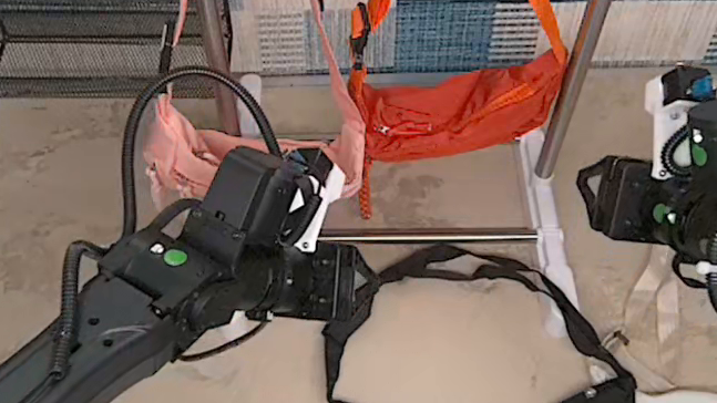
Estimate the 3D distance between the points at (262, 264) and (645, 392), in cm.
48.6
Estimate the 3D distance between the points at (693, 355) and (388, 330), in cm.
34.5
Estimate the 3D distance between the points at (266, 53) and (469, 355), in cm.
53.8
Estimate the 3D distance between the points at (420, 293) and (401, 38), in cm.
40.6
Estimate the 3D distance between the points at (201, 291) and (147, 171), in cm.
34.8
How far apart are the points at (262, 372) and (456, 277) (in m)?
0.255
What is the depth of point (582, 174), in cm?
76.7
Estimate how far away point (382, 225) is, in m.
1.072
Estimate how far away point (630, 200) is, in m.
0.681
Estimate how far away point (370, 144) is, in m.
0.959
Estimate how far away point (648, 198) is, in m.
0.677
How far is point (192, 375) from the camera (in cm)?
94.3
